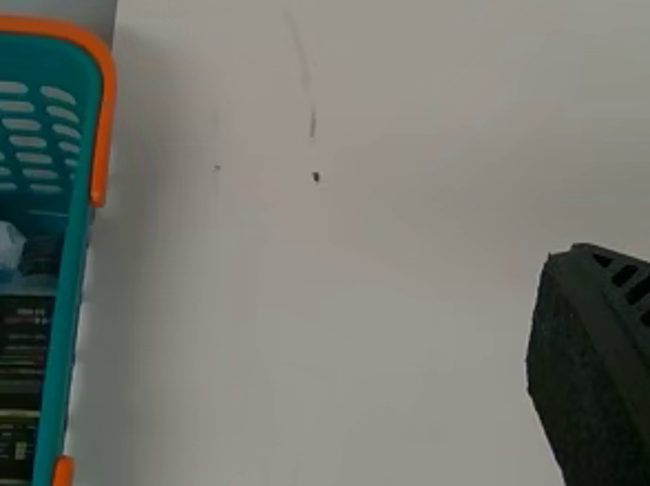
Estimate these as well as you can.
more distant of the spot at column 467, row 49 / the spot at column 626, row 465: spot at column 467, row 49
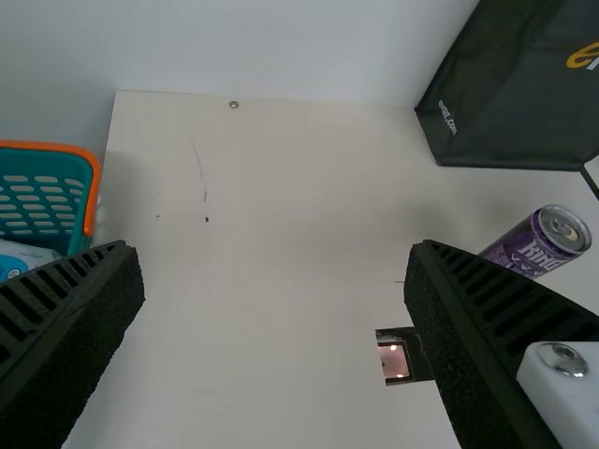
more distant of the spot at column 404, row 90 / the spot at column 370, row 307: spot at column 404, row 90
